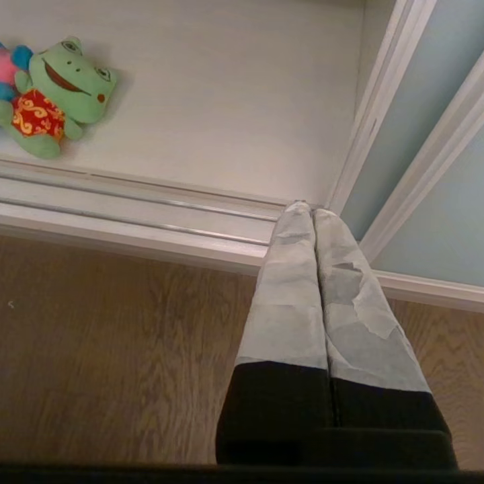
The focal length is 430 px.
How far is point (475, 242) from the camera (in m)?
0.524
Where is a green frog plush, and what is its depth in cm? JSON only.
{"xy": [66, 88], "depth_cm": 67.6}
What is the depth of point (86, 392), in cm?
68.0
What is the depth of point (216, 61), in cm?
80.4
